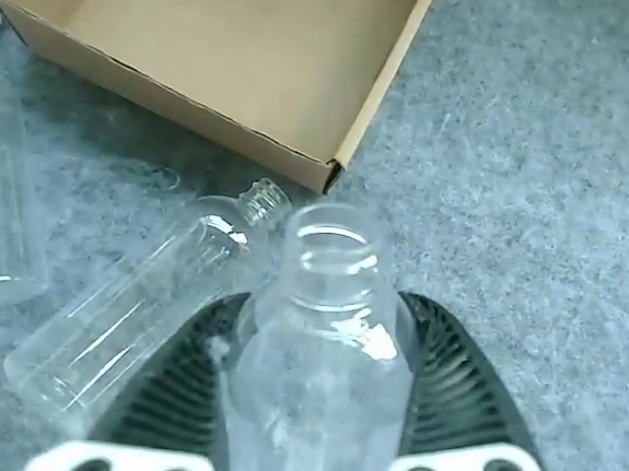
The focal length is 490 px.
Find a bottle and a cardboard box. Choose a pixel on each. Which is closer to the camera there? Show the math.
Bottle: pixel (69, 371), depth ~ 19.0 cm
Cardboard box: pixel (270, 51), depth ~ 23.8 cm
Comparison: 19.0 < 23.8
Closer: bottle
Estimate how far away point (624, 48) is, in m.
0.276
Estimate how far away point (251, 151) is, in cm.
20.8
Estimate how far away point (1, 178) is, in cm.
20.5
